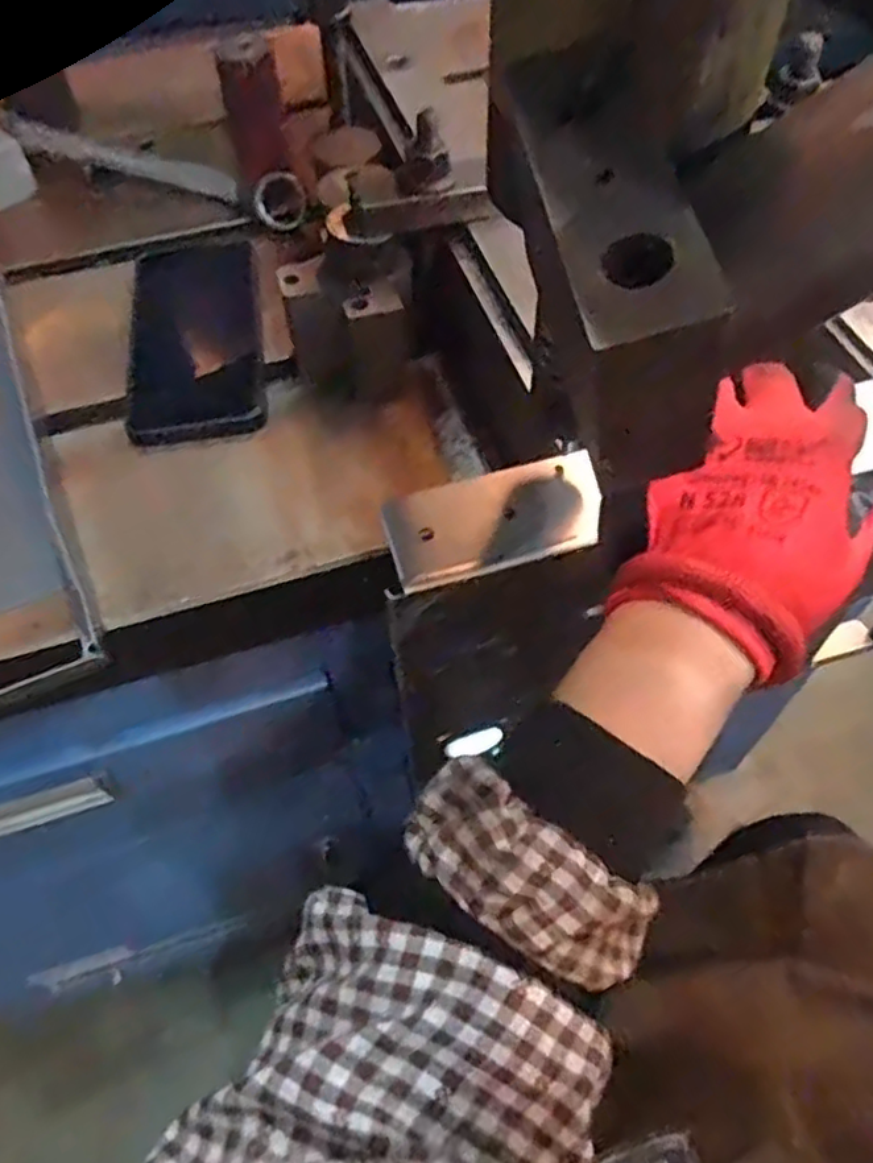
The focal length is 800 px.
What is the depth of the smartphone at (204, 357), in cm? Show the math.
Opposite edges: (199, 244), (198, 441)
Real span across the line of sight ≈ 12.3 cm
Span in the image = √((199 - 198)² + (441 - 244)²) = 197 px
Depth = focal length × real span / span in the image = 800 × 12.3 / 197 = 49.9 cm
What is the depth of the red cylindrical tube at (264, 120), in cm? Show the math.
Opposite edges: (236, 35), (283, 233)
Real span across the line of sight ≈ 13.9 cm
Span in the image = √((283 - 236)² + (233 - 35)²) = 204 px
Depth = focal length × real span / span in the image = 800 × 13.9 / 204 = 54.5 cm
